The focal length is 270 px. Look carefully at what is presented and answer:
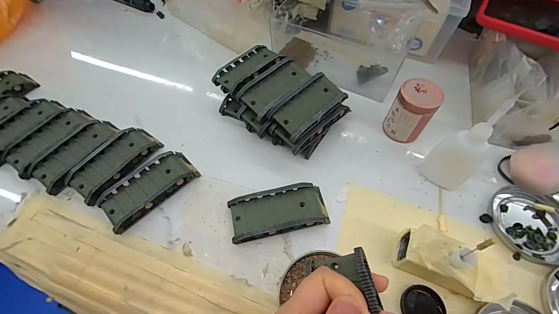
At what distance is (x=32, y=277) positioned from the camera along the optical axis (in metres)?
0.260

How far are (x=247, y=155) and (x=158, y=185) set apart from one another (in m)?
0.103

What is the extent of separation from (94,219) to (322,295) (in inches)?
9.49

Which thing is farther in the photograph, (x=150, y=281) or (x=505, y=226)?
(x=505, y=226)

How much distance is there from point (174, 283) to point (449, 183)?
29.4 centimetres

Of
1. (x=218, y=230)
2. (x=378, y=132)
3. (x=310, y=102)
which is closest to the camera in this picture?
(x=218, y=230)

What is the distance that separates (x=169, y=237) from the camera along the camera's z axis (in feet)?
0.894

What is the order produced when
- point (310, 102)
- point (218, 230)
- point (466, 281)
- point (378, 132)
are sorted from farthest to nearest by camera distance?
1. point (378, 132)
2. point (310, 102)
3. point (218, 230)
4. point (466, 281)

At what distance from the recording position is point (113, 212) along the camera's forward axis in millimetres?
276

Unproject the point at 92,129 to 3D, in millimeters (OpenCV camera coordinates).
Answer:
(-225, -33, 329)

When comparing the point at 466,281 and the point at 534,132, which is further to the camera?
the point at 534,132

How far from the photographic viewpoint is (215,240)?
0.887 feet

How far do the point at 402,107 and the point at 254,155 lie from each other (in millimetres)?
175

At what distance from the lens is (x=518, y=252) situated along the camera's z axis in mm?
262

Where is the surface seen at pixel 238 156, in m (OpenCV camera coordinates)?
(-0.049, -0.001, 0.326)

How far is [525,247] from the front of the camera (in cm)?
26.5

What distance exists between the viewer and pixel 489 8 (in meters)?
0.433

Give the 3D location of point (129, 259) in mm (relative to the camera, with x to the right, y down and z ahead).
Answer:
(-141, 97, 257)

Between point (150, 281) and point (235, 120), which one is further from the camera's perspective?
point (235, 120)

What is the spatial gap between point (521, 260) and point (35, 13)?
78.2 cm

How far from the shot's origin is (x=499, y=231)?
0.273m

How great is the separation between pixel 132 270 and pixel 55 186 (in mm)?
135

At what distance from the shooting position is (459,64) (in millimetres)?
410
